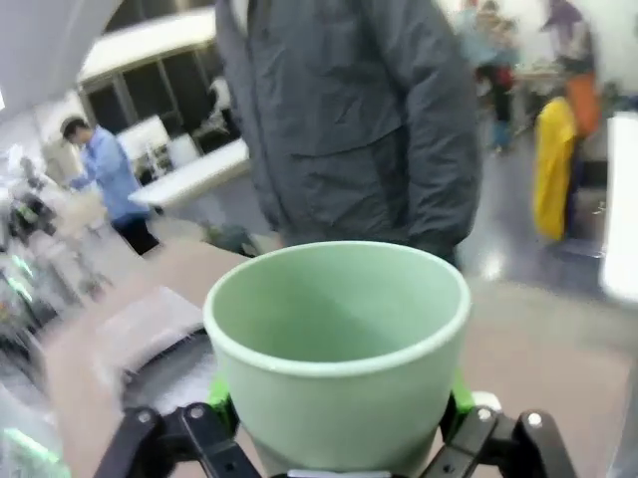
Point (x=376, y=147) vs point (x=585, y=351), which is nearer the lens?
Going with point (x=585, y=351).
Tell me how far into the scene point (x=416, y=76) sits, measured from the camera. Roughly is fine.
Maybe 17 in.
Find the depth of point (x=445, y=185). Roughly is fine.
Roughly 19 in.
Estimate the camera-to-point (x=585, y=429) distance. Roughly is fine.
10 in from the camera.
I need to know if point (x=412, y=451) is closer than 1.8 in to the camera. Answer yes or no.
No
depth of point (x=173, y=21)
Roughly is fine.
Roughly 159 in from the viewpoint.
